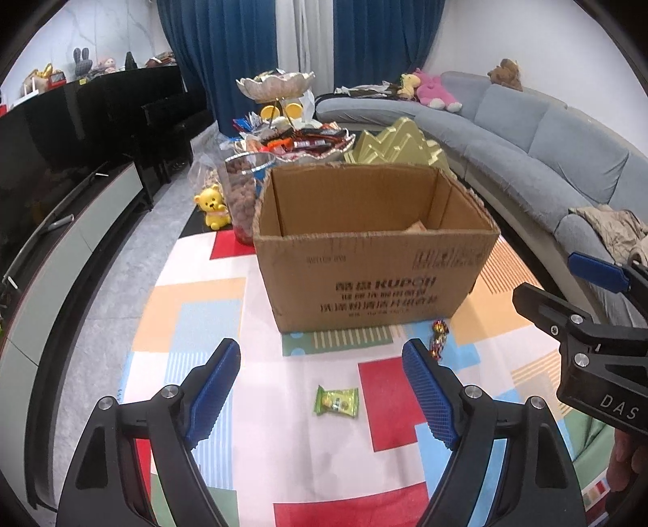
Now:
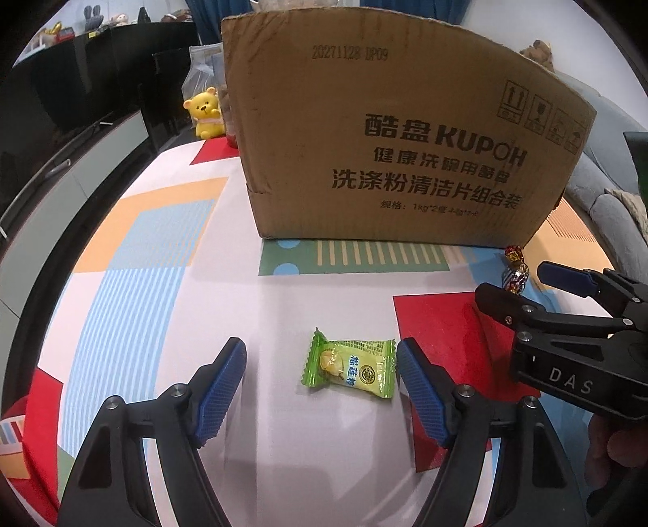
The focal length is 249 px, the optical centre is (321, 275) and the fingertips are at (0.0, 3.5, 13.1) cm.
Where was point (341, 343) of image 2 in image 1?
[331, 392]
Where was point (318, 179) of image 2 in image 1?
[312, 308]
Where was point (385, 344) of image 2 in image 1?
[353, 390]
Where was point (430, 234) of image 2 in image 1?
[381, 321]
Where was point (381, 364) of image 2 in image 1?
[351, 400]
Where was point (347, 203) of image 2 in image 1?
[329, 316]
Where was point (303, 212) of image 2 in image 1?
[305, 321]
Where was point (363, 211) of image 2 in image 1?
[339, 318]
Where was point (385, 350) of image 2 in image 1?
[353, 393]
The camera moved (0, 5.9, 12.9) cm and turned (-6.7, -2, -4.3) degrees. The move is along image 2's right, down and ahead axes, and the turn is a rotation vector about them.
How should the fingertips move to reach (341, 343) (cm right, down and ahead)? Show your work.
Match in image 1: (331, 392)
Lens distortion: too large to triangulate
Depth by eye: about 12.1 cm
Right of the camera = (x - centre x) * depth / focal length = (341 - 321) * 12.1 / 249 = 1.0 cm
Down from the camera = (y - centre y) * depth / focal length = (343 - 275) * 12.1 / 249 = 3.3 cm
From the fingertips = (right, down, depth) - fingertips = (1.0, 3.3, 12.1) - (0.0, 3.5, 13.1) = (1.0, -0.2, -1.0) cm
Is that point where the fingertips would close? yes
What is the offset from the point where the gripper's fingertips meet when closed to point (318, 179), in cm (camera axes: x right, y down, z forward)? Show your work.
Match in image 1: (312, 308)
Lens distortion: small
Without the rotation = (312, 308) rotated by (6.7, 2, 4.3) degrees = (319, 278)
Shift in y = 278 - 179 = 99 px
Pixels from centre = 278 - 275 = 3 px
Depth = (focal length * move down - pixels from centre * move ahead) / shift = (249 * 5.9 - 3 * 12.9) / 99 = (1469.1 - 38.7) / 99 = 1430.4 / 99 = 14.4 cm
Right of the camera: about -0.2 cm
Down from the camera: about -5.8 cm
From the fingertips = (right, down, depth) - fingertips = (-0.2, -5.8, 14.4) - (0.0, 3.5, 13.1) = (-0.2, -9.3, 1.3) cm
Is that point where the fingertips would close? no
